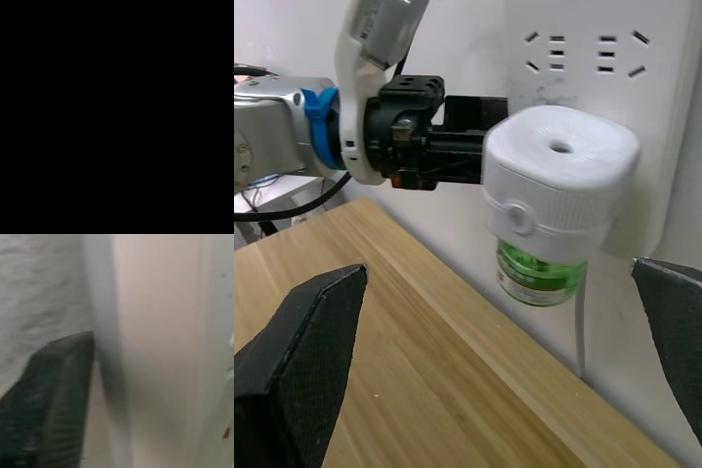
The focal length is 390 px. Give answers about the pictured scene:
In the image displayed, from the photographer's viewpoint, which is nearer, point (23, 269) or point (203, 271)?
point (203, 271)

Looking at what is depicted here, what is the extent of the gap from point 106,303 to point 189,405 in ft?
0.088

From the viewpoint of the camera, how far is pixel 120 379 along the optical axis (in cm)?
8.8

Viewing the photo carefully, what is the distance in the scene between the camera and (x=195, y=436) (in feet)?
0.288

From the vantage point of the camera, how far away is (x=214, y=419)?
10.3 centimetres

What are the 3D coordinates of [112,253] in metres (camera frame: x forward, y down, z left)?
(0.069, -0.017, 0.001)

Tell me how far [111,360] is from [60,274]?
1.16 inches

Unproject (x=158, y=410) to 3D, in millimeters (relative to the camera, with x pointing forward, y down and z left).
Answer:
(88, 13, -9)

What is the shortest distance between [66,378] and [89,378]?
1.6cm

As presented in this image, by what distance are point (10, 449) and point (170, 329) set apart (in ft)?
0.108

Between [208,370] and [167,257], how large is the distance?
2.7 cm

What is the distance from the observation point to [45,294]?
0.103 metres

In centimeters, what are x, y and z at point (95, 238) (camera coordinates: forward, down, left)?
(7.4, -2.2, 0.4)

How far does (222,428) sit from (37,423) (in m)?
0.064

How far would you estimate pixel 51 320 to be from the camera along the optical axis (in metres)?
0.108

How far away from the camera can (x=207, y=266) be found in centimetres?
6.7

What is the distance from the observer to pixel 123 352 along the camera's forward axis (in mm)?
83

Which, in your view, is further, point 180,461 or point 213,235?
point 180,461

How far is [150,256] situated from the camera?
6.4cm

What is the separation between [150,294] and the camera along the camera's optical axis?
69 millimetres
